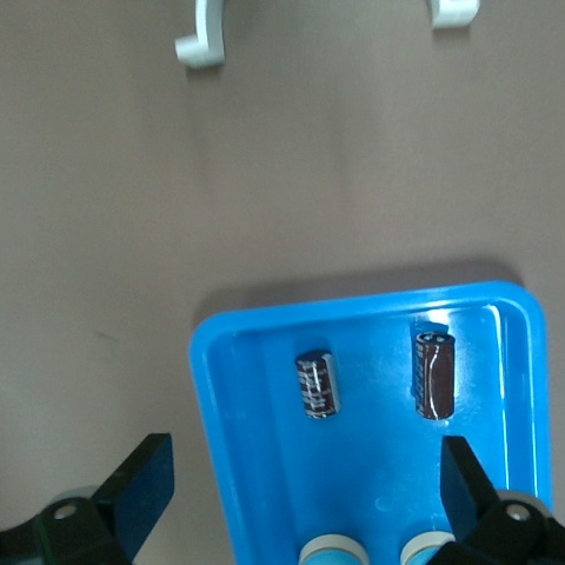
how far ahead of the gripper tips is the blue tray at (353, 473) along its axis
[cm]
21.8 centimetres
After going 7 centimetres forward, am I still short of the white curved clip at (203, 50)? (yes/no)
yes
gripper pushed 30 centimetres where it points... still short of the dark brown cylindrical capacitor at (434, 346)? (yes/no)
no
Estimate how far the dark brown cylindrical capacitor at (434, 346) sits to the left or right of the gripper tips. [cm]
right: 8.3 centimetres
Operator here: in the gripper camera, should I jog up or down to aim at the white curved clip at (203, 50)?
up
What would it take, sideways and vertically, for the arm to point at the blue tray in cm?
right: 2.5 centimetres, then down: 11.8 centimetres
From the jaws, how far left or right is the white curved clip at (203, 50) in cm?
left: 7.9 centimetres
